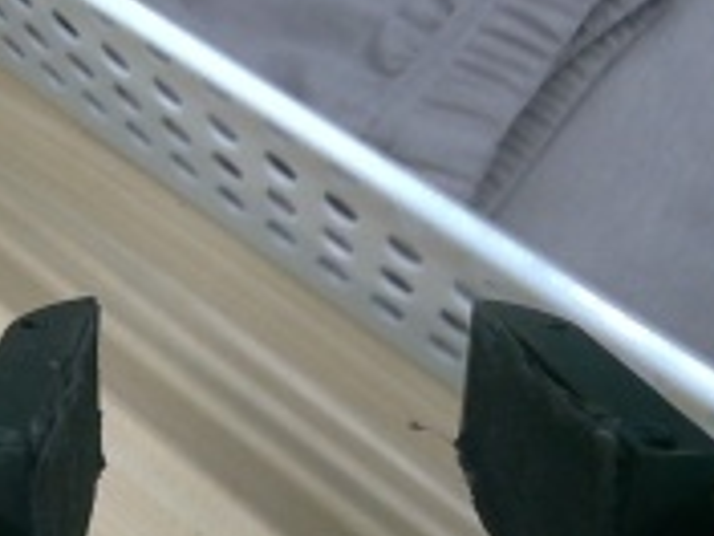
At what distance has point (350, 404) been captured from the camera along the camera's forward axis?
0.688 feet

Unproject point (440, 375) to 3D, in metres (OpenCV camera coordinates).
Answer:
(0.018, 0.025, 0.207)

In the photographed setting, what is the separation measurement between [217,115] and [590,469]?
0.109 metres

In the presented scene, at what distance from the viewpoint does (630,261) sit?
0.229m

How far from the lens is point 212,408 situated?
0.678ft

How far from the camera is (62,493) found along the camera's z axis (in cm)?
7.6

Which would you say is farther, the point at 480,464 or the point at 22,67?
the point at 22,67

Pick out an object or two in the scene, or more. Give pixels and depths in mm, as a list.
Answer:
- basket (322, 241): 187 mm

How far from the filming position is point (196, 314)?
217 mm

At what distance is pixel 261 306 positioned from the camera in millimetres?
219

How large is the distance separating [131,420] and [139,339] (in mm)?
21

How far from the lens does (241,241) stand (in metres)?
0.223

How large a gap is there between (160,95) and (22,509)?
122 millimetres

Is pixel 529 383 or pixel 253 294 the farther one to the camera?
pixel 253 294

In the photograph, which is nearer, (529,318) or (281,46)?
(529,318)

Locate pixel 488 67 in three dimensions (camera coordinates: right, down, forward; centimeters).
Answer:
(3.0, -4.7, 22.0)

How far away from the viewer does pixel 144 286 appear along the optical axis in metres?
0.220

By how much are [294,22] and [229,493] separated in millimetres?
124
